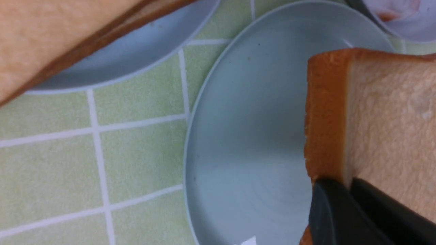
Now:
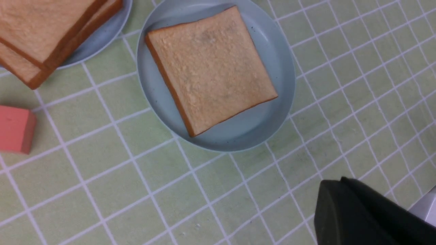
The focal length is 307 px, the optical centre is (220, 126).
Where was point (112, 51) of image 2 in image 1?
[152, 68]
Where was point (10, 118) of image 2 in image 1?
out of view
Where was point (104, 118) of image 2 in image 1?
[91, 195]
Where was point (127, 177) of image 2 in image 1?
out of view
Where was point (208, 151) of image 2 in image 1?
out of view
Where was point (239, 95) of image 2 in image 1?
hidden
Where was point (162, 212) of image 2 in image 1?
out of view
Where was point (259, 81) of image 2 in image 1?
hidden
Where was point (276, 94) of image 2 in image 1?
hidden
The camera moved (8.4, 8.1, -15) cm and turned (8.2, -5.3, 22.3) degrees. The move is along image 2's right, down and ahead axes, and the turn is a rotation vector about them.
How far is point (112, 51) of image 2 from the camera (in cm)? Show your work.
In image 1: (152, 68)
Lens distortion: small
Without the rotation = (152, 68) rotated by (-8.2, 5.3, -22.3) degrees = (173, 136)
Disparity in y = 136 − 51 = 85 px
Pixels from centre = 136 − 126 = 10 px
Depth = (focal length × move down − pixels from centre × move ahead) ÷ disparity = (307 × 8.1 − 10 × (-15)) ÷ 85 = (2486.7 − (-150)) ÷ 85 = 2636.7 ÷ 85 = 31.0 cm
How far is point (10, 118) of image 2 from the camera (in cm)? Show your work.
In image 1: out of view, so can't triangulate
Depth by eye ≈ 24.0 cm
